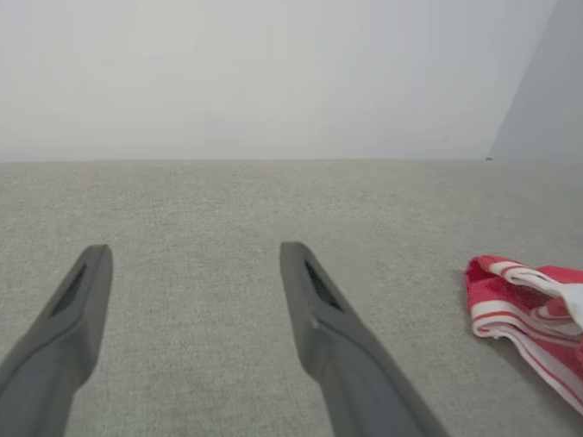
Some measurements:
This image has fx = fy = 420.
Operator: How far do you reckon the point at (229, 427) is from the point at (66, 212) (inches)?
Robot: 8.0 inches.
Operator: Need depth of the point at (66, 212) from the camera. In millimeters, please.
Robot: 301 millimeters.
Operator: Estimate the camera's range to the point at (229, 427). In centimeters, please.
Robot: 19.3 centimeters.
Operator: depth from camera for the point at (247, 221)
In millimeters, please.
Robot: 325 millimeters.
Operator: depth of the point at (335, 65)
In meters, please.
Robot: 0.621 meters.
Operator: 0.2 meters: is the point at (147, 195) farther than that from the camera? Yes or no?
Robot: Yes.
